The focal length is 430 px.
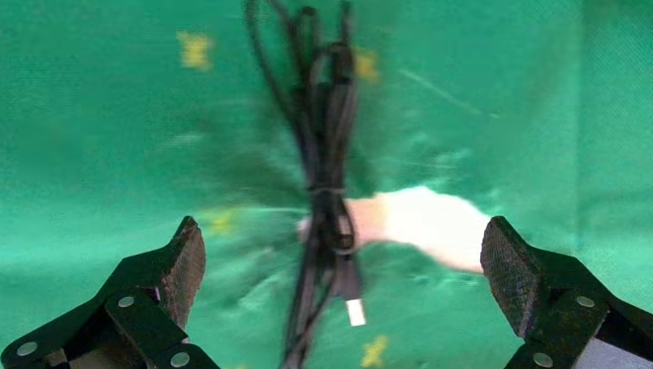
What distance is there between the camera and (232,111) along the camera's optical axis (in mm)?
177

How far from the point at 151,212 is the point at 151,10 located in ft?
0.267

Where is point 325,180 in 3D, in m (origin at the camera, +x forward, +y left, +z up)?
(0.175, 0.001, 0.002)

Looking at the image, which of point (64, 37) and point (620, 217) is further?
point (620, 217)

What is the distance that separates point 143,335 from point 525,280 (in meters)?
0.097

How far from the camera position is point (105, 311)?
0.098 m

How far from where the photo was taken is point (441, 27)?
18.4 cm

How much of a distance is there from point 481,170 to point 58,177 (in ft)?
0.581

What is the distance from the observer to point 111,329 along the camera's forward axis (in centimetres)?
9.6

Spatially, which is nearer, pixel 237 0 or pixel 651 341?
pixel 651 341

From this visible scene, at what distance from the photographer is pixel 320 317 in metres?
0.183

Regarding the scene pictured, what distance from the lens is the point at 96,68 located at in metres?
0.170

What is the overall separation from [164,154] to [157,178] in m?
0.010

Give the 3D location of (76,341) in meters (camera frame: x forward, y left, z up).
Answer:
(0.088, 0.053, -0.034)

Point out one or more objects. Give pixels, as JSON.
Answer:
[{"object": "bundled mouse cable", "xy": [321, 157]}]

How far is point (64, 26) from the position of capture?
16.8 cm

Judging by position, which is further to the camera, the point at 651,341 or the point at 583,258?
the point at 583,258

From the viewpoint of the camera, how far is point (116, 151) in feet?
0.568
